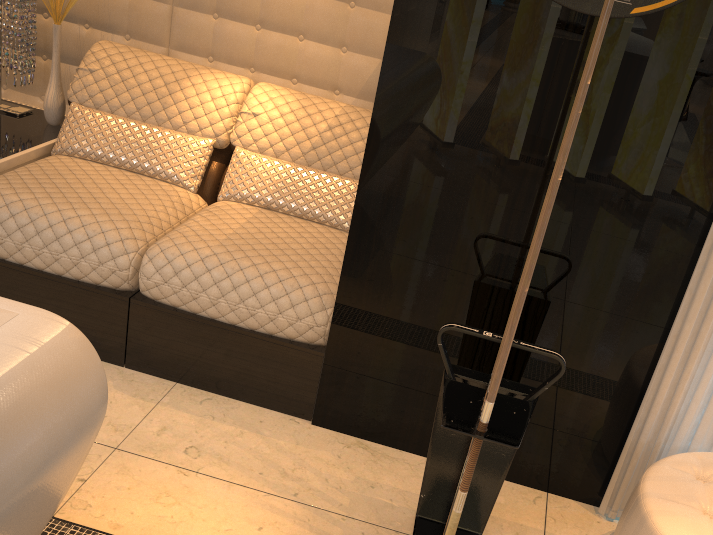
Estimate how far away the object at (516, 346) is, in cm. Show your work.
Edge pixels: (436, 339), (564, 373)
True size ≈ 34.1 cm
Apparent size = √((564 − 436)² + (373 − 339)²) = 132 px
Focal length ≈ 890 px
Depth = focal length × true size ÷ apparent size = 890 × 34.1 ÷ 132 = 229.9 cm
